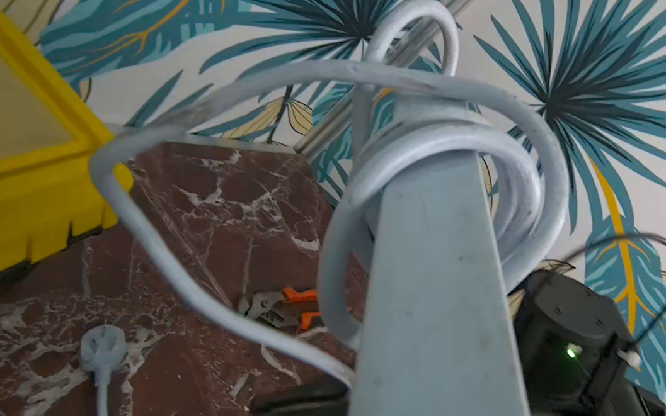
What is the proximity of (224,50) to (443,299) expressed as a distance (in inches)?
25.23

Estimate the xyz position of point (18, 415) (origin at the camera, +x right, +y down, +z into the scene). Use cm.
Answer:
(-23.9, 15.2, 41.1)

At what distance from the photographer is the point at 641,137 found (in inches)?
23.25

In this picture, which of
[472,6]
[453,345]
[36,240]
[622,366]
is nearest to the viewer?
[453,345]

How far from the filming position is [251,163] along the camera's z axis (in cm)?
79.9

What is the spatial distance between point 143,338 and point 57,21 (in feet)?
1.061

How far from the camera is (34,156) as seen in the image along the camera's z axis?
1.077 ft

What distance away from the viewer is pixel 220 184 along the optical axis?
2.349 ft

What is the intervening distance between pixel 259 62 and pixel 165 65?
13.4 cm

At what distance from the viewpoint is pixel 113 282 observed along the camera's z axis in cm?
52.0

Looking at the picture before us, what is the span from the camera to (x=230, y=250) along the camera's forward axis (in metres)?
0.653

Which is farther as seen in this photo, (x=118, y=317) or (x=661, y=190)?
(x=661, y=190)

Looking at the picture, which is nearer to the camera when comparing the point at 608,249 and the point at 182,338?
the point at 182,338

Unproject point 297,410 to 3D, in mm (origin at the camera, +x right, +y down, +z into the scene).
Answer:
(-17, 112, 267)

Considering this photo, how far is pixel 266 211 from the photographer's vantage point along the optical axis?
75.2 cm

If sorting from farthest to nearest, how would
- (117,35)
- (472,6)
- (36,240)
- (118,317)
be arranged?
1. (472,6)
2. (117,35)
3. (118,317)
4. (36,240)

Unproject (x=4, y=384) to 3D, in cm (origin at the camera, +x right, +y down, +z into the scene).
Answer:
(-25.3, 13.0, 41.6)

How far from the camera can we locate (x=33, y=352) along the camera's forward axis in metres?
0.441

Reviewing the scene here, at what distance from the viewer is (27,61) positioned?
366 mm

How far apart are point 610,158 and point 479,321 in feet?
2.323

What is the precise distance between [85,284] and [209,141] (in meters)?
0.335

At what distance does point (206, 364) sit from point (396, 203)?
48.8 centimetres
